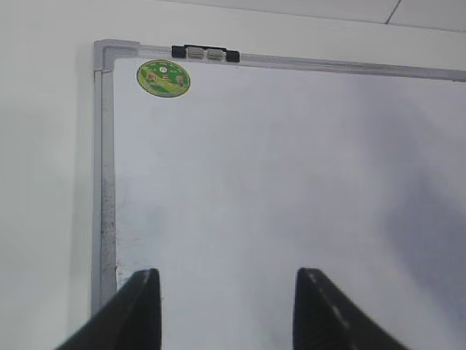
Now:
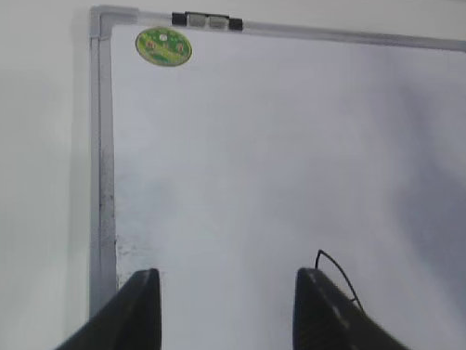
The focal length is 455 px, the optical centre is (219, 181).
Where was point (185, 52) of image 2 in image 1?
[184, 83]
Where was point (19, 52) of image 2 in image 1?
[25, 84]
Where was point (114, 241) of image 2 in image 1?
[115, 268]
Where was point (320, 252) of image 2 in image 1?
hidden
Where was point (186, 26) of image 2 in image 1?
[185, 58]
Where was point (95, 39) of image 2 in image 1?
[98, 71]
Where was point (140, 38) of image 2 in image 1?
[141, 70]
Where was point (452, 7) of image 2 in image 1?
[441, 38]
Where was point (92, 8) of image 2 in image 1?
[95, 43]
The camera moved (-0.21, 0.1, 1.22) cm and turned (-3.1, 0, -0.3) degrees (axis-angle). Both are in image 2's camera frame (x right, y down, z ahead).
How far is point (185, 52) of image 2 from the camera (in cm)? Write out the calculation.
Same point in image 1: (184, 83)
Lens distortion: small
With the camera's turn undone = (184, 83) rotated by (3.1, 0, 0.3) degrees = (184, 57)
Disparity in y = 57 - 52 = 5 px, too small to triangulate
Depth ≈ 44.7 cm
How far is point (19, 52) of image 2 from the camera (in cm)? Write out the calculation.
Same point in image 1: (25, 84)
Lens distortion: small
With the camera's turn undone = (25, 84) rotated by (3.1, 0, 0.3) degrees = (23, 57)
Disparity in y = 57 - 52 = 5 px, too small to triangulate
Depth ≈ 40.9 cm
